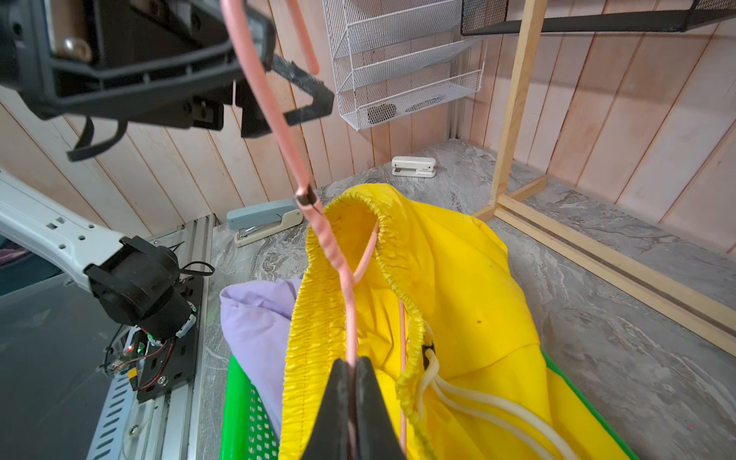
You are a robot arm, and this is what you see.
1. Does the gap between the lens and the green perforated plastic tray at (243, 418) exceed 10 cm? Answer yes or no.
yes
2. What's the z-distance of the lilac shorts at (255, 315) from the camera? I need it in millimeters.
roughly 268 mm
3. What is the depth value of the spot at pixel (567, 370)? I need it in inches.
roughly 11.2 in
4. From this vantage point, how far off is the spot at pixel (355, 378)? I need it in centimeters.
roughly 7.9 cm
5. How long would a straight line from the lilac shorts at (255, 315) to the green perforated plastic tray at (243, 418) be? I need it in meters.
roughly 0.083 m
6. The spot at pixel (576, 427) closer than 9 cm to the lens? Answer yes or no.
no
